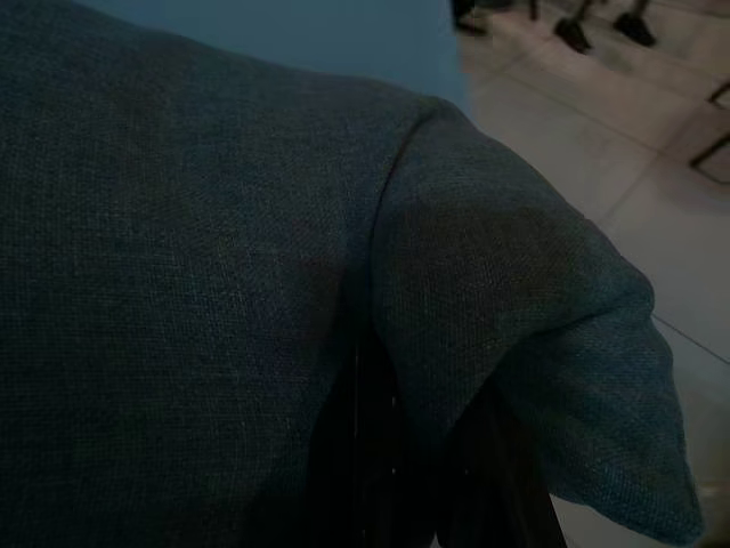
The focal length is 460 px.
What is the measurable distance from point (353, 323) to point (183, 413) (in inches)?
1.50

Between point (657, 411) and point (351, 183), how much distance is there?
0.259 ft

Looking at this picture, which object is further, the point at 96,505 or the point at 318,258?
the point at 318,258

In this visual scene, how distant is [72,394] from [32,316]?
14 millimetres

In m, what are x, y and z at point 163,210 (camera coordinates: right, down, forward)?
(-0.040, -0.011, 0.091)

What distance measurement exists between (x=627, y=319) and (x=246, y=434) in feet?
0.238

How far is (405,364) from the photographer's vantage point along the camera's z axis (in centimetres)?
7.4

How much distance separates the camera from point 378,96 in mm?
130

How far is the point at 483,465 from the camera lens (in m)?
0.064

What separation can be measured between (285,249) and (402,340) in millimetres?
36

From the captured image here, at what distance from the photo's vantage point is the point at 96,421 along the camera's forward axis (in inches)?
2.83

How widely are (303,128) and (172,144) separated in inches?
1.29

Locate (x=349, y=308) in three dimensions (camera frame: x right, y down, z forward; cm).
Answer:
(-0.3, 0.9, 10.1)

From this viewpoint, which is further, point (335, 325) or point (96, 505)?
point (335, 325)

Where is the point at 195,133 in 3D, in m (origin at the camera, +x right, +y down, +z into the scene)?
(-0.039, -0.031, 0.106)

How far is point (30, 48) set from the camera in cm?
9.4

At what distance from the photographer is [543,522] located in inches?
2.44

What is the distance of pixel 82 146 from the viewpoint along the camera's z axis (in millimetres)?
89

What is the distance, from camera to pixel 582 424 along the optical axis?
82 mm

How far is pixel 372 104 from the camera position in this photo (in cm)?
12.8
